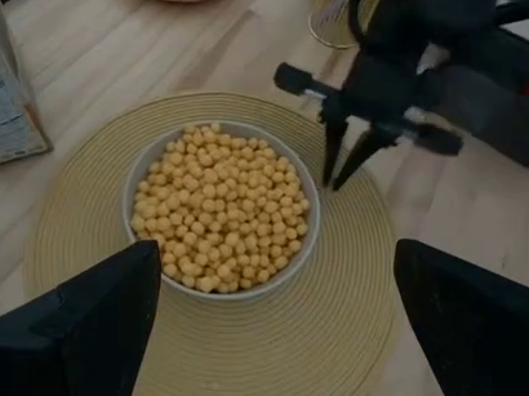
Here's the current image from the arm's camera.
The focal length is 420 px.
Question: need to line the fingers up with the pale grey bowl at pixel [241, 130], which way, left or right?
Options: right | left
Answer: left

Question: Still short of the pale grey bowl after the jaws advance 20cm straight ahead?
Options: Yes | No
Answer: Yes

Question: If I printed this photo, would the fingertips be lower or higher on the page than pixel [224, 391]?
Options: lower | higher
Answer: higher

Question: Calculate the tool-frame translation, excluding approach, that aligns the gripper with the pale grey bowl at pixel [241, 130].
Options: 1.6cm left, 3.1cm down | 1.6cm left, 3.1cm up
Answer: 1.6cm left, 3.1cm down

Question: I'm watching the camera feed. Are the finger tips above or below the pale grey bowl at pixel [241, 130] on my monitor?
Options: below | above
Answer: below

